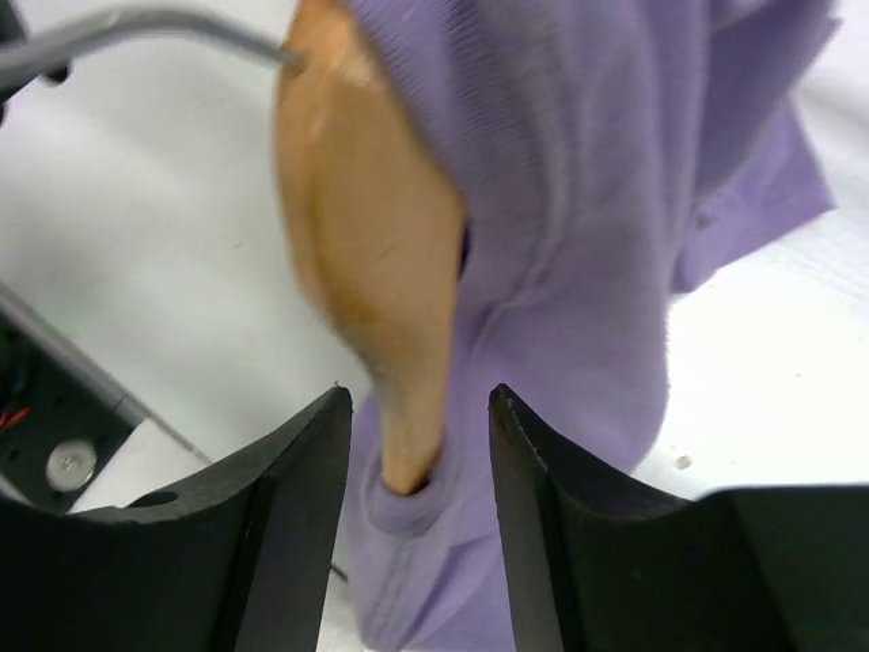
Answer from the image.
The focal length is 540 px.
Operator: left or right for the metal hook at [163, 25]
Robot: Left, no doubt.
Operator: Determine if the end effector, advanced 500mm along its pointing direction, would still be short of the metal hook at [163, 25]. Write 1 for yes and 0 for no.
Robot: 0
